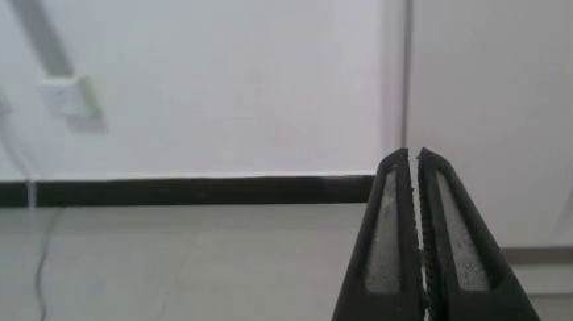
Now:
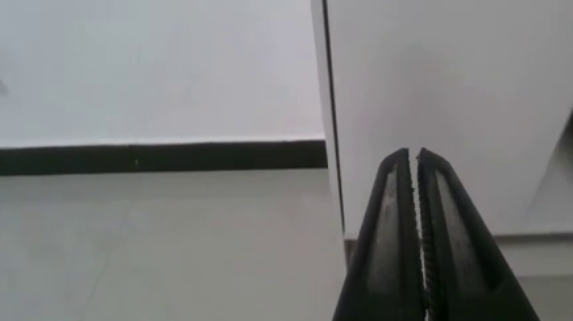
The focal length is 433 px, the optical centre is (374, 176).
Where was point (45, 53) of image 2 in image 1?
[147, 97]
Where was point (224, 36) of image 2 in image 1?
[297, 83]
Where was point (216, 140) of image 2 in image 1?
[278, 174]
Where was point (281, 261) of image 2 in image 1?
[336, 279]
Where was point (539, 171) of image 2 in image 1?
[570, 184]
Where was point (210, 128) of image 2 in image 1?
[273, 163]
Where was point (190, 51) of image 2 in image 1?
[267, 96]
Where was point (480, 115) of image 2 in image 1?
[523, 132]
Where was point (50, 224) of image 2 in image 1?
[128, 247]
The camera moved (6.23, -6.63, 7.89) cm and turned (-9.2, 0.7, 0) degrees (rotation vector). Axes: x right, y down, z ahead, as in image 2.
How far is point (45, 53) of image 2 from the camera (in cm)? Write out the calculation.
In image 1: (147, 97)
Lens distortion: small
With the camera's turn undone = (147, 97) rotated by (9.2, -0.7, 0) degrees = (130, 22)
Parallax in x = 130 − 45 = 85 px
Pixels from centre = 130 − 374 = -244 px
Depth = (focal length × move right − pixels from centre × move ahead) / parallax = (433 × 6.23 − (-244) × 7.89) / 85 = (2697.59 − (-1925.16)) / 85 = 4622.75 / 85 = 54.4 cm
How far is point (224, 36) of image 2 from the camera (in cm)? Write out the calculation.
In image 1: (297, 83)
Lens distortion: small
With the camera's turn undone = (297, 83) rotated by (9.2, -0.7, 0) degrees = (288, 7)
Parallax in x = 288 − 224 = 64 px
Pixels from centre = 288 − 374 = -86 px
Depth = (focal length × move right − pixels from centre × move ahead) / parallax = (433 × 6.23 − (-86) × 7.89) / 64 = (2697.59 − (-678.54)) / 64 = 3376.13 / 64 = 52.8 cm
